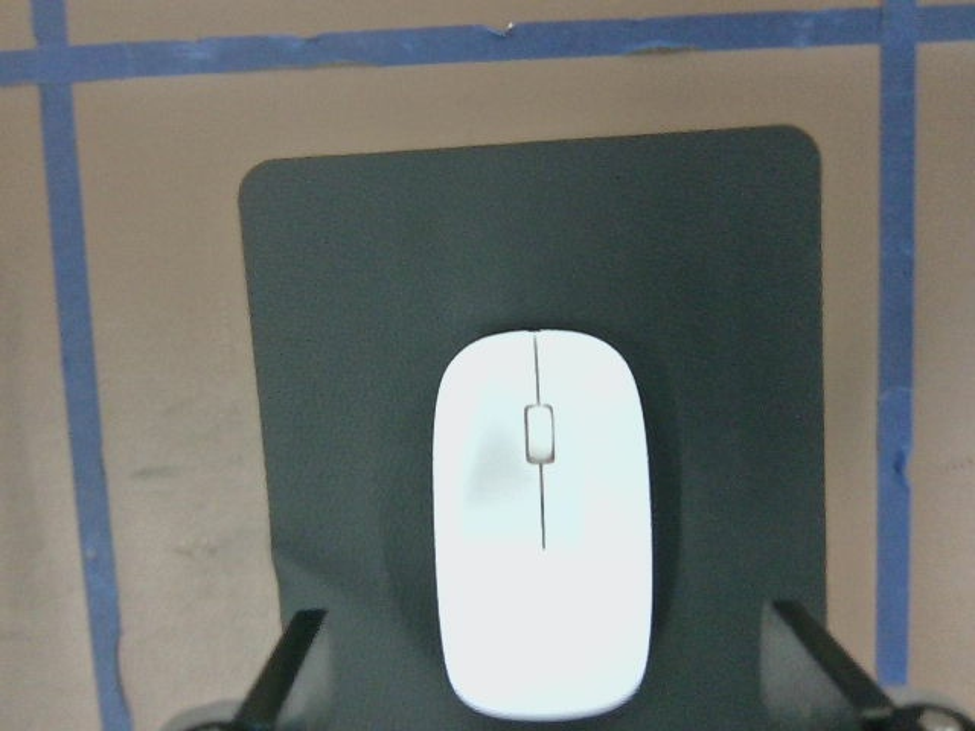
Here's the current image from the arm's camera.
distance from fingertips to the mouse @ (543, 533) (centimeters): 3.1
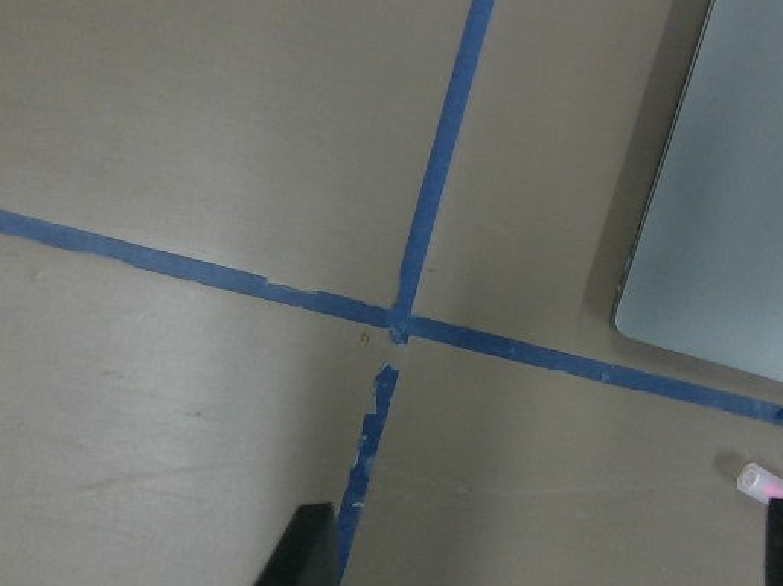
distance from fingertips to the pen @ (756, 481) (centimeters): 25.0
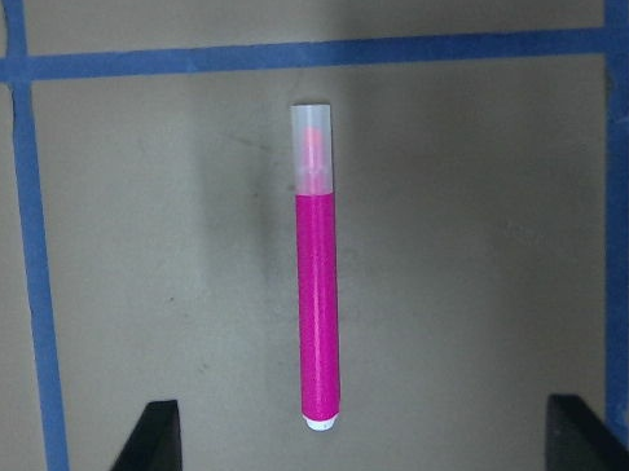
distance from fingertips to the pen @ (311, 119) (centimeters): 11.0
